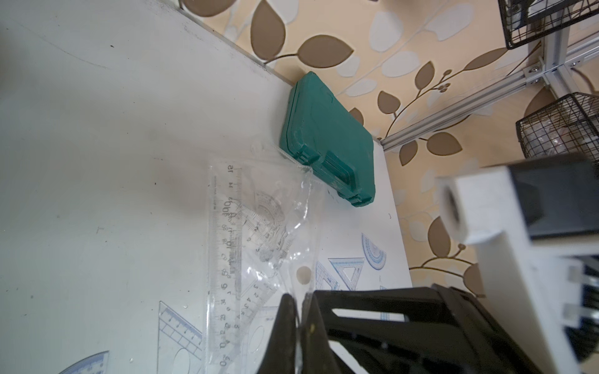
<question>By how much does the camera's distance to pixel (266, 36) exceed its distance to pixel (168, 146) (cm)? Roughly is fine. Answer in JSON.</question>
<answer>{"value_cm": 14}</answer>
<question>Distance from camera: which is greater, pixel (369, 166) or pixel (294, 33)? Answer in JSON.</question>
<answer>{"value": "pixel (369, 166)"}</answer>
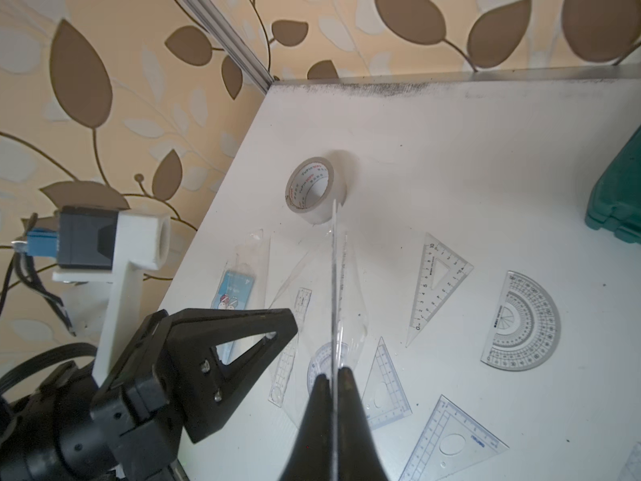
<question>By how much does the camera's distance to pixel (369, 216) exceed its distance to pixel (549, 413) (cm)? Roughly is fine. Answer in JSON.</question>
<answer>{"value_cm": 17}</answer>
<question>Distance from camera: which is greater, pixel (360, 423) or pixel (169, 190)? Answer in JSON.</question>
<answer>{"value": "pixel (169, 190)"}</answer>
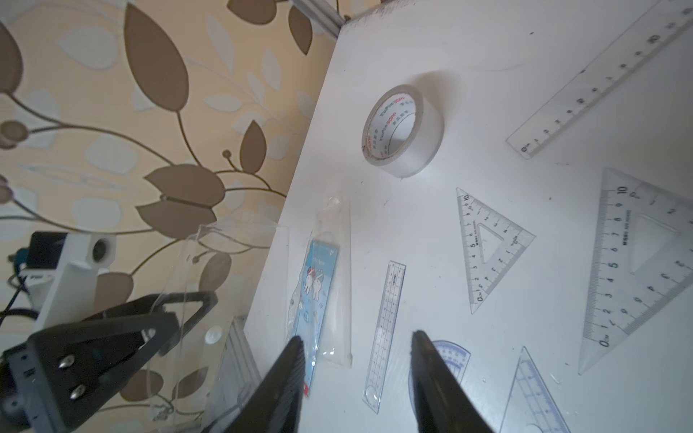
<question>By how much does the camera's distance to pixel (302, 235) exceed its distance to pixel (102, 395) (cm)? Roughly is fine. Answer in JSON.</question>
<answer>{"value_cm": 29}</answer>
<question>Distance from camera: which is greater, pixel (578, 261) or pixel (370, 137)? Answer in JSON.</question>
<answer>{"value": "pixel (370, 137)"}</answer>
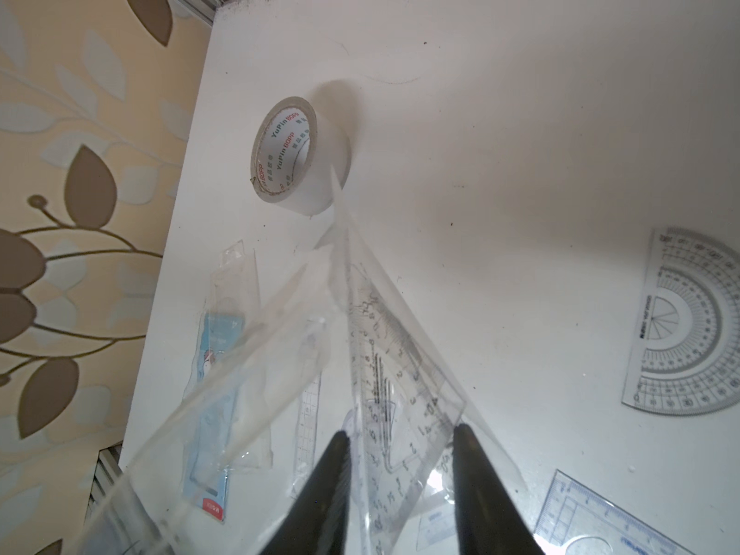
<question>Distance from camera: which is greater, pixel (349, 456) or pixel (660, 252)? Answer in JSON.</question>
<answer>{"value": "pixel (660, 252)"}</answer>
